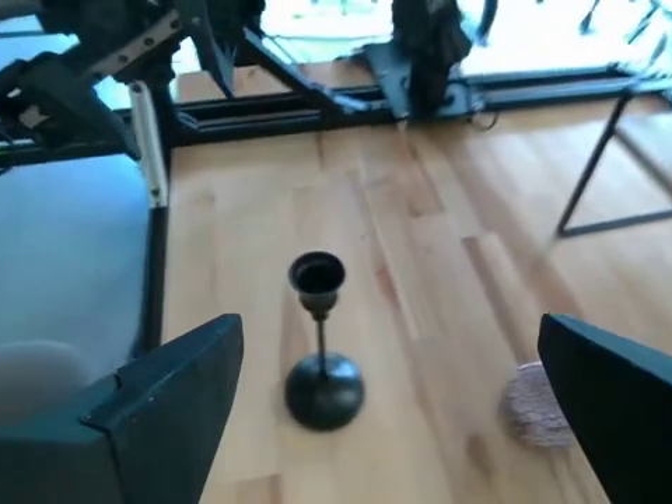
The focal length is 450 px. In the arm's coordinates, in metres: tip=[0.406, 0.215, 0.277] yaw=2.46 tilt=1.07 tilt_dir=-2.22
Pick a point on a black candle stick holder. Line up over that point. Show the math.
Black candle stick holder: pixel (325, 384)
Spot straight below the gripper: below the image
Error right in the image ~ -0.050 m
Error up in the image ~ 0.103 m
Image right, in the arm's axes = (cos(yaw), sin(yaw)) = (cos(2.46), sin(2.46)) = (-0.777, 0.630)
Image up, in the arm's axes = (-sin(yaw), cos(yaw)) = (-0.630, -0.777)
Move = error right * image right + error up * image up = -0.050 * (-0.777, 0.630) + 0.103 * (-0.630, -0.777) = (-0.026, -0.112) m
Target = tip + move = (0.406, 0.215) + (-0.026, -0.112) = (0.380, 0.103) m
Distance to move = sqrt((-0.026)**2 + (-0.112)**2) = 0.115 m
Lined up to begin with (within 0.02 m)? 0.115 >= 0.02, so no
